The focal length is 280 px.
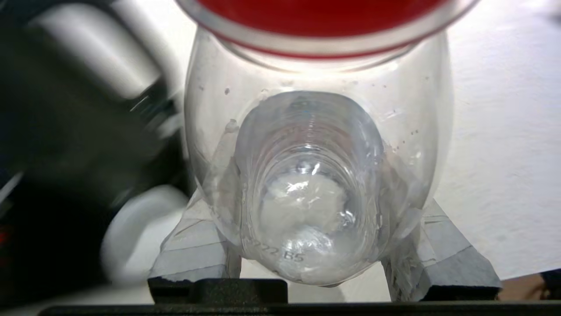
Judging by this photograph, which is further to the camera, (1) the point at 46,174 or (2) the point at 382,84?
(2) the point at 382,84

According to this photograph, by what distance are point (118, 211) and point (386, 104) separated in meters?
0.367

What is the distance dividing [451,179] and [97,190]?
0.413 metres

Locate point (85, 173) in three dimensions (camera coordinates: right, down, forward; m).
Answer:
(-0.204, 0.014, 0.289)

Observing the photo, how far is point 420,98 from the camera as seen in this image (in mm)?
370

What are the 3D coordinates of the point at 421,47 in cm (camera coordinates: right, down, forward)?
(19.8, -15.8, 39.6)

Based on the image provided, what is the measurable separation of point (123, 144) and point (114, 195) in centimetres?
8.1

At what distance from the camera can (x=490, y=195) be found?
1.049ft

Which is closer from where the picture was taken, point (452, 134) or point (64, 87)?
point (64, 87)

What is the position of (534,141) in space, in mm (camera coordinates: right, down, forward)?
(305, -22, 337)

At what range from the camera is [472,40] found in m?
0.404

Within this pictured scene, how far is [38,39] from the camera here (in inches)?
7.77

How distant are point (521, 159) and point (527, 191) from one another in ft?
0.128

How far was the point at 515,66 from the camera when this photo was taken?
380mm

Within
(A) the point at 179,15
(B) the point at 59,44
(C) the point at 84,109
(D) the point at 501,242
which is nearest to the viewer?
(B) the point at 59,44

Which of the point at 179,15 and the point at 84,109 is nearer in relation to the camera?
the point at 84,109

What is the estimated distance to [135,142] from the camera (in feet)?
0.995

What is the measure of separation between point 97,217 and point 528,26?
64.8cm

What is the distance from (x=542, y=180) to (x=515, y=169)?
2.9 centimetres

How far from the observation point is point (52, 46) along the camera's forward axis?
0.677ft

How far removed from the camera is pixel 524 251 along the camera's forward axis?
0.295 m

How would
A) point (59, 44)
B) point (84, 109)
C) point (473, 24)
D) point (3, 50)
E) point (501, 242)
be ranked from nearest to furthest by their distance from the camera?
1. point (3, 50)
2. point (59, 44)
3. point (84, 109)
4. point (501, 242)
5. point (473, 24)

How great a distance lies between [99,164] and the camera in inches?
11.38
